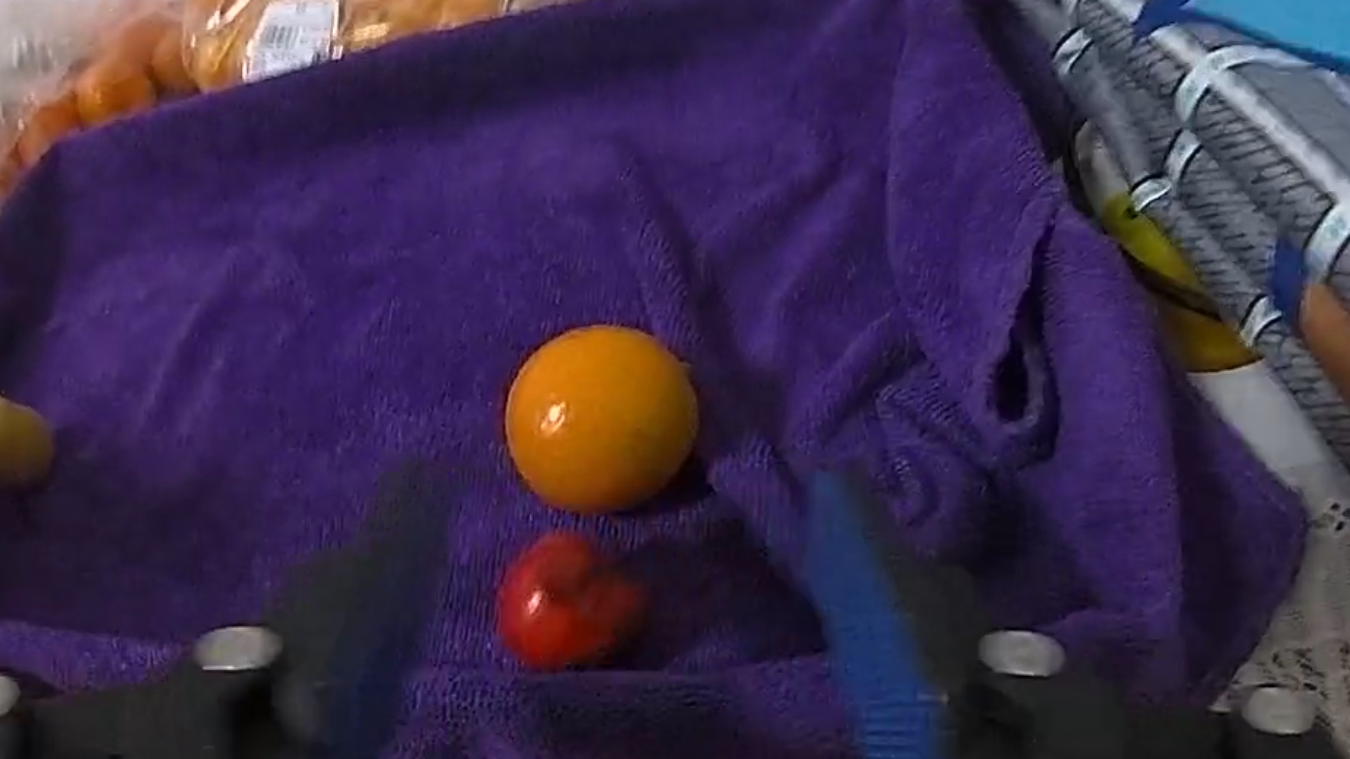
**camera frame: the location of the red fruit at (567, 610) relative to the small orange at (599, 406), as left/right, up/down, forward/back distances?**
left: 5 mm, then down: 30 mm, then back: 21 mm

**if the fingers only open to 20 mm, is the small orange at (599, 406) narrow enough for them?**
no

